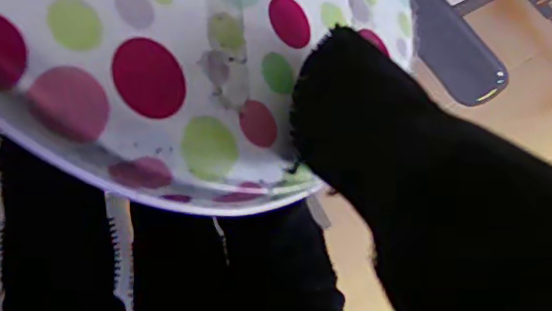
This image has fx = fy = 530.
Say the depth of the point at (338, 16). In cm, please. approximately 12.5 cm
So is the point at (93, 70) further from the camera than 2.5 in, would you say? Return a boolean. true
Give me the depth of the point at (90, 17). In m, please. approximately 0.084 m
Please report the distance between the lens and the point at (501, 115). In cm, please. approximately 60.9 cm
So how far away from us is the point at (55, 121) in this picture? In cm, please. approximately 7.7 cm
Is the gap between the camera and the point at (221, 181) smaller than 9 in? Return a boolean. true
